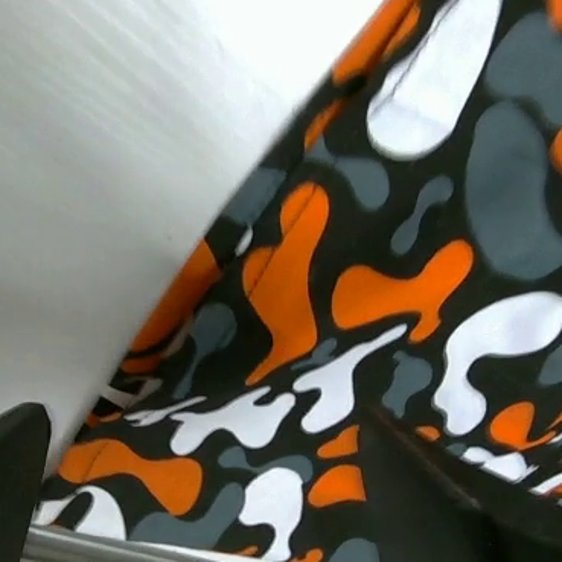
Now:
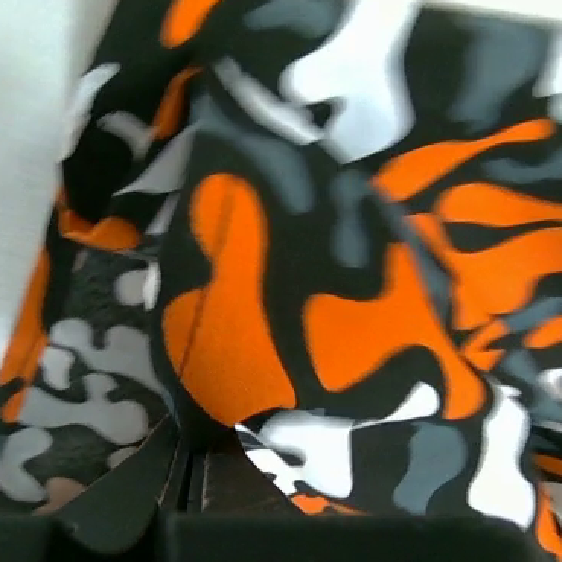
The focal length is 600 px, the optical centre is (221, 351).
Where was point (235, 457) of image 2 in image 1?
on the gripper
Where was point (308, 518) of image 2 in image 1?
on the gripper
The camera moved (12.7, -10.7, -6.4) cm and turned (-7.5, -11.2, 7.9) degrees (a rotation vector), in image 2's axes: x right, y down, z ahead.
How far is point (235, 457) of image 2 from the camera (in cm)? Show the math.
In image 1: it moves with the camera, so can't triangulate
Depth ≈ 10.6 cm
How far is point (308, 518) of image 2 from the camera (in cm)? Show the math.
In image 1: it moves with the camera, so can't triangulate
Depth ≈ 3.5 cm
